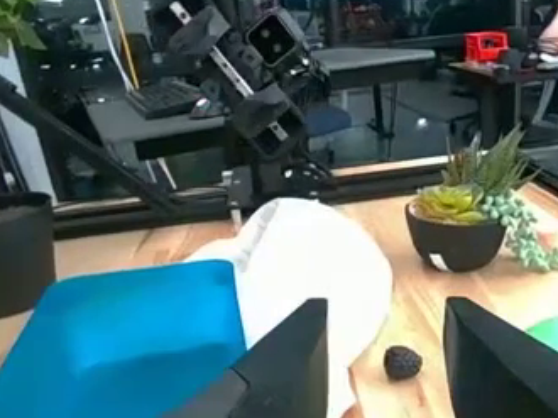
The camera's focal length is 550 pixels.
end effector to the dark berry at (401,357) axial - 23.4 cm
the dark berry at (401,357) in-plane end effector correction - 3.1 cm right, then 16.7 cm down
